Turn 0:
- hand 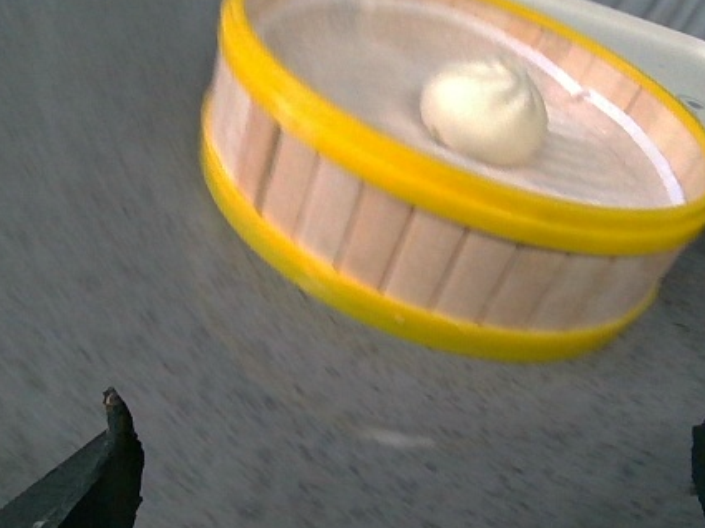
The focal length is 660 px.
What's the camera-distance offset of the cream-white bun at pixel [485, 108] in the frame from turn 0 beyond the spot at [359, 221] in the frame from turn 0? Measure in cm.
Approximately 6.5 centimeters
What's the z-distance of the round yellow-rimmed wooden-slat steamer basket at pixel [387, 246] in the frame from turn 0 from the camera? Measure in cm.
Approximately 21.5 centimeters
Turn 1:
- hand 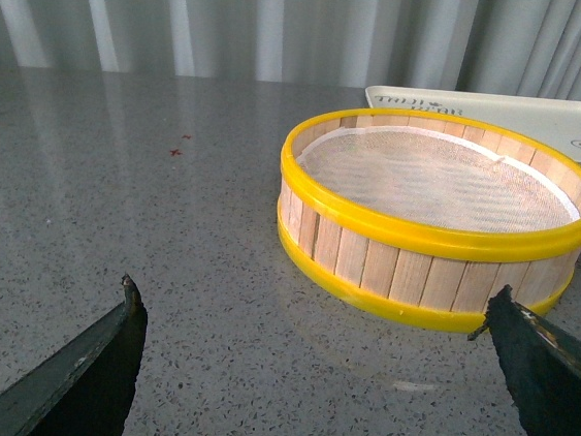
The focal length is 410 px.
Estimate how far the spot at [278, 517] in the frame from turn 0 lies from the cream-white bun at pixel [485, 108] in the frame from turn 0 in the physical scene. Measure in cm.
Approximately 18.7 centimeters
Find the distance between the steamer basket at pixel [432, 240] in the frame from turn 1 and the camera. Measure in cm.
Approximately 21.6 centimeters
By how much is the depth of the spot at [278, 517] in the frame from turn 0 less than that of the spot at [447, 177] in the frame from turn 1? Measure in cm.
19.5 centimeters
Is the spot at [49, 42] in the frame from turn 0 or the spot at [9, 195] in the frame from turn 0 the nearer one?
The spot at [9, 195] in the frame from turn 0
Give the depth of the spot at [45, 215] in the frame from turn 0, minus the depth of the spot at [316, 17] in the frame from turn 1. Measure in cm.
-46.6 centimeters
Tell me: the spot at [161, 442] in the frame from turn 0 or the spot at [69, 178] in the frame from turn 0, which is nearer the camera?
The spot at [161, 442] in the frame from turn 0
